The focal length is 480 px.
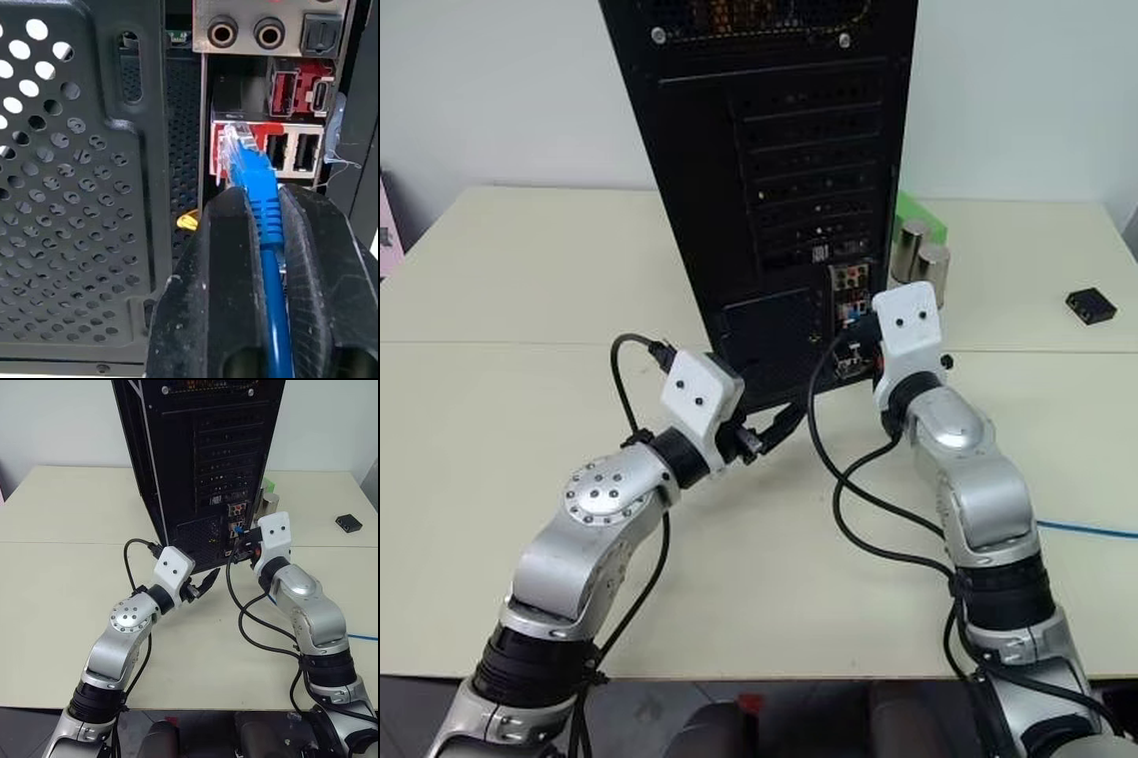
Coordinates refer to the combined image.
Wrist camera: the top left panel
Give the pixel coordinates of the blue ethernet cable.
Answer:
(276, 290)

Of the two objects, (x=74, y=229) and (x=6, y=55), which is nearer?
(x=6, y=55)

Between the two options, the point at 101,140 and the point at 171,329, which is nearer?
the point at 171,329

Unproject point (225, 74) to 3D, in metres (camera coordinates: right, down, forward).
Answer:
(0.011, -0.036, 0.145)

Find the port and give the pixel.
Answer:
[276, 152]

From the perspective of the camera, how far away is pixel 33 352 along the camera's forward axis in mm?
212

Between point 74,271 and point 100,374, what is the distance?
0.069 meters

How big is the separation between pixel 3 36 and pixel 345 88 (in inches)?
3.62

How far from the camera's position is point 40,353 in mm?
213

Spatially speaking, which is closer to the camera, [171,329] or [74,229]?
[171,329]

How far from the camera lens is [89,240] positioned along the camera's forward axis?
0.166 metres

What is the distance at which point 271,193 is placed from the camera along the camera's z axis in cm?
10.1

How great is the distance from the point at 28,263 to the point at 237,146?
0.309 feet

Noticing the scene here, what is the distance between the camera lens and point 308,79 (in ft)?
0.417

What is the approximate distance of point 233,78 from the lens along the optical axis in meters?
0.144

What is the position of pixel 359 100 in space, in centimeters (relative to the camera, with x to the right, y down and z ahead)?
(4.7, -2.4, 12.7)

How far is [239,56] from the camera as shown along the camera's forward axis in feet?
0.468

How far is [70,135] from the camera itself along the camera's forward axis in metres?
0.138
